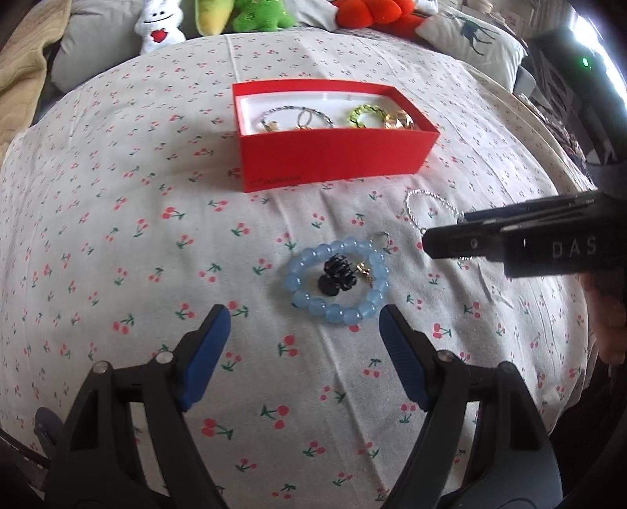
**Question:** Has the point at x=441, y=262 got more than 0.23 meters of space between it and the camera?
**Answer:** no

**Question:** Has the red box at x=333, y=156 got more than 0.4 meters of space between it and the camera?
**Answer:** no

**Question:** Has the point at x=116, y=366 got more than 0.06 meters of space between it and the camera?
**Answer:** yes

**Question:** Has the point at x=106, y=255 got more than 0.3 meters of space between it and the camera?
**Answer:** no

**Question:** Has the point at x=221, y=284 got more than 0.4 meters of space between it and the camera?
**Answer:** no

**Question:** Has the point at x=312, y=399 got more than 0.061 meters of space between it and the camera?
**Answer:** yes

